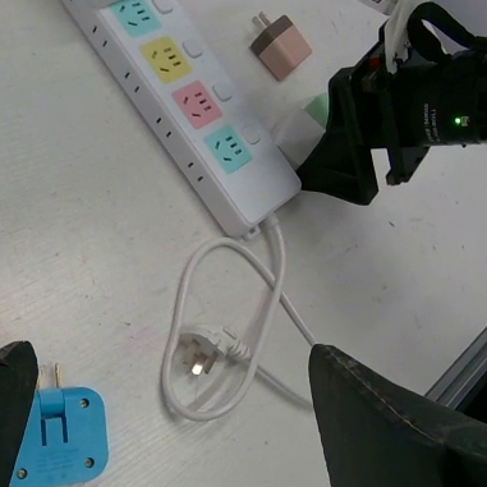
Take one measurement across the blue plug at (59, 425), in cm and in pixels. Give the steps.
True size ≈ 5.6 cm
Edges: (59, 389), (59, 486)
Size in the image = 486 - 389 = 97 px
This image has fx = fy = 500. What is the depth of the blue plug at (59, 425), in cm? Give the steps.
Depth = focal length × true size / size in the image = 500 × 5.6 / 97 = 28.9 cm
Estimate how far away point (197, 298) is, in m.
0.385
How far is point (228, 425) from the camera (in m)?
0.371
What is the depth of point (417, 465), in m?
0.079
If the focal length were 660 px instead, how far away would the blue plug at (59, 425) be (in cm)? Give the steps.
Depth = focal length × true size / size in the image = 660 × 5.6 / 97 = 38.1 cm
